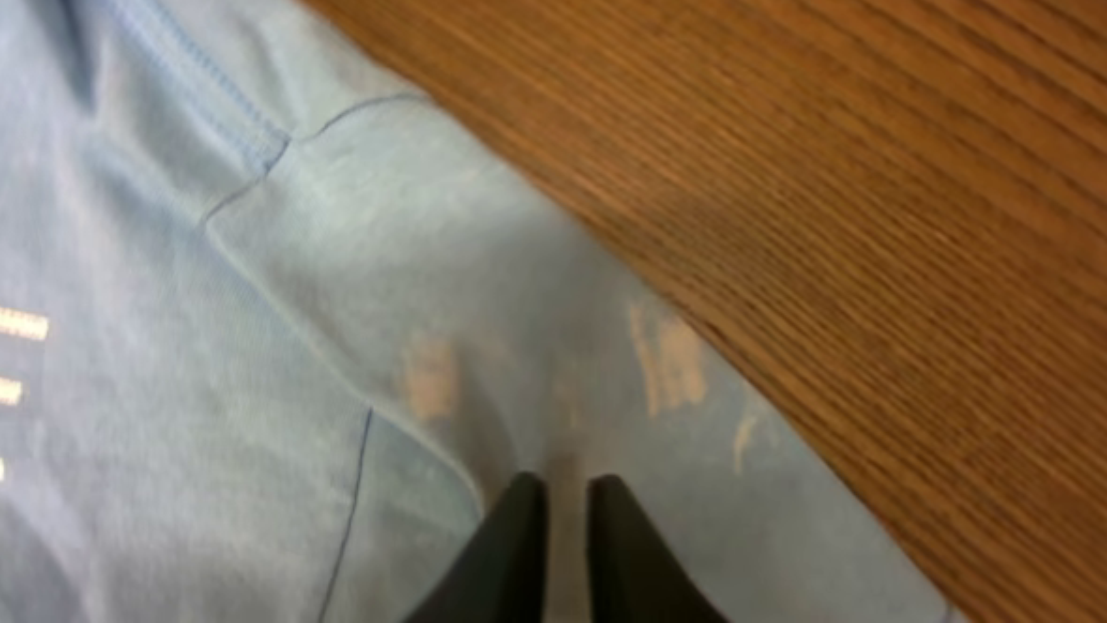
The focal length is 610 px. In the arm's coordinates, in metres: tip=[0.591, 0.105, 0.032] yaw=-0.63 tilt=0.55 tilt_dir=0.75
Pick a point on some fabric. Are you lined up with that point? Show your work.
Fabric: pixel (310, 331)
Going straight down, the gripper lands at: (547, 467)
Error right in the picture ≈ -0.047 m
Error up in the picture ≈ 0.027 m
Picture right, in the arm's axes = (cos(yaw), sin(yaw)) = (cos(-0.63), sin(-0.63)) = (0.808, -0.589)
Picture up, in the arm's axes = (-sin(yaw), cos(yaw)) = (0.589, 0.808)
Move = error right × picture right + error up × picture up = -0.047 × (0.808, -0.589) + 0.027 × (0.589, 0.808) = (-0.022, 0.049) m
Goal = tip + move = (0.591, 0.105) + (-0.022, 0.049) = (0.569, 0.154) m
Distance to move = √((-0.022)² + 0.049²) = 0.054 m
Lined up (within 0.02 m)? 0.054 ≥ 0.02, so no
